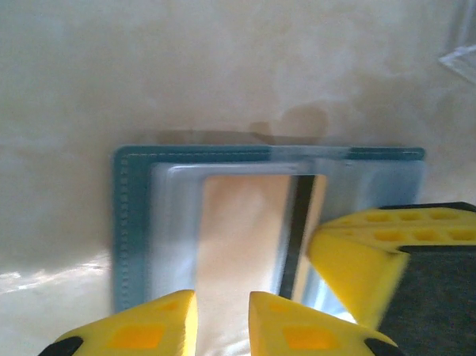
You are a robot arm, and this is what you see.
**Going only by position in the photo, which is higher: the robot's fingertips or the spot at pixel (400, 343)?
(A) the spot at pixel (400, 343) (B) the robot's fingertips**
(B)

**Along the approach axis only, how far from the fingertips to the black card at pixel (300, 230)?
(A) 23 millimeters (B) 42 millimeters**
(B)

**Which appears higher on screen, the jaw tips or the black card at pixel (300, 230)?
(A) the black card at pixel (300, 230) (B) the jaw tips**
(A)

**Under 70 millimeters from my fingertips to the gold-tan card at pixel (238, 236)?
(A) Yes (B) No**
(A)

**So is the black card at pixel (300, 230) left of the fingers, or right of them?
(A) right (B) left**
(A)

